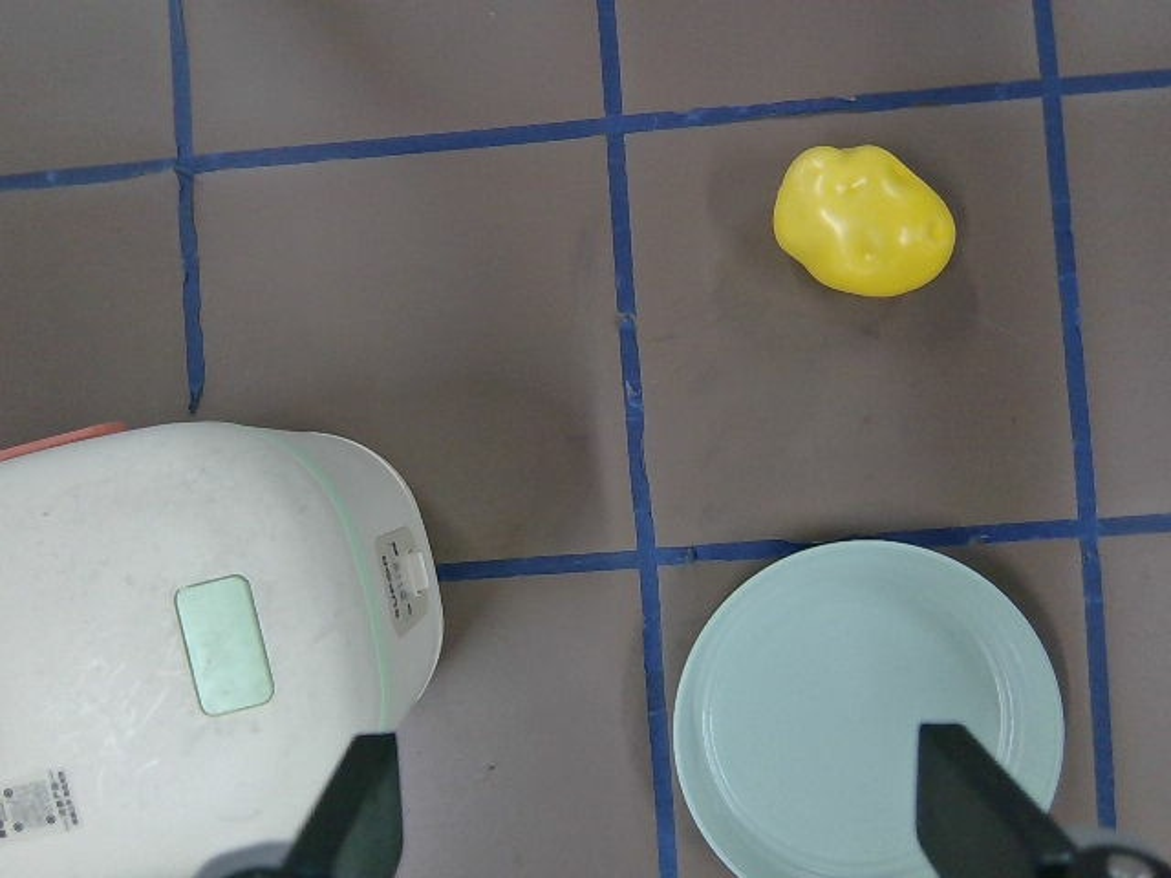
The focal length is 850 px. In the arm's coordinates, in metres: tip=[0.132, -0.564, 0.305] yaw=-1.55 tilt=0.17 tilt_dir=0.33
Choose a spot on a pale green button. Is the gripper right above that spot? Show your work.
Pale green button: pixel (216, 611)
Going straight down, the gripper lands at: (642, 579)
Offset right in the image: about -0.146 m
Offset up in the image: about 0.010 m (measured in the arm's xy plane; from this camera angle, the point appears below the landing spot)
Image right, in the arm's axes = (cos(yaw), sin(yaw)) = (cos(-1.55), sin(-1.55)) = (0.021, -1.000)
Image up, in the arm's axes = (-sin(yaw), cos(yaw)) = (1.000, 0.021)
Move = offset right * image right + offset up * image up = -0.146 * (0.021, -1.000) + 0.010 * (1.000, 0.021) = (0.007, 0.146) m
Goal = tip + move = (0.132, -0.564) + (0.007, 0.146) = (0.139, -0.418) m
Length of the move = sqrt(0.007^2 + 0.146^2) = 0.146 m
Lined up (within 0.02 m)? 0.146 >= 0.02, so no
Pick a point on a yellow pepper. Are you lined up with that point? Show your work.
Yellow pepper: pixel (860, 220)
Going straight down, the gripper lands at: (642, 579)
Offset right in the image: about 0.110 m
Offset up in the image: about 0.182 m
Image right, in the arm's axes = (cos(yaw), sin(yaw)) = (cos(-1.55), sin(-1.55)) = (0.021, -1.000)
Image up, in the arm's axes = (-sin(yaw), cos(yaw)) = (1.000, 0.021)
Move = offset right * image right + offset up * image up = 0.110 * (0.021, -1.000) + 0.182 * (1.000, 0.021) = (0.184, -0.106) m
Goal = tip + move = (0.132, -0.564) + (0.184, -0.106) = (0.316, -0.670) m
Length of the move = sqrt(0.184^2 + (-0.106)^2) = 0.212 m
Lined up (within 0.02 m)? 0.212 >= 0.02, so no
